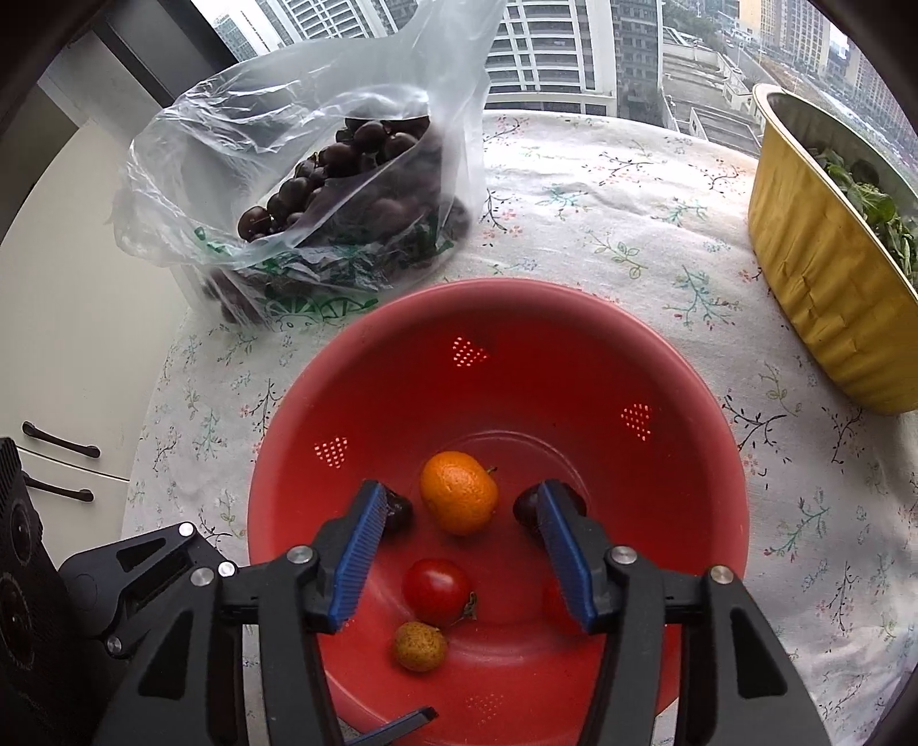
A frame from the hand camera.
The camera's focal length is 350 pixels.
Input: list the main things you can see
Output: red colander, assorted fruit, plastic bag, gold container, floral tablecloth, gripper
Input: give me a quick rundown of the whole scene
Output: A gripper with blue-padded fingers is over a red colander holding an orange citrus fruit, tomatoes, a small tan fruit and dark round fruits. Behind it on a floral tablecloth are a clear plastic bag of dark round fruit and a gold container of leafy greens. Tall buildings and a road are visible outside, far below.
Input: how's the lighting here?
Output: daylight, fairly even
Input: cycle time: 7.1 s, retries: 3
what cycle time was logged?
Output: 7.1 s
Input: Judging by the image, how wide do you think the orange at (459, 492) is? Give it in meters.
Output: 0.030 m
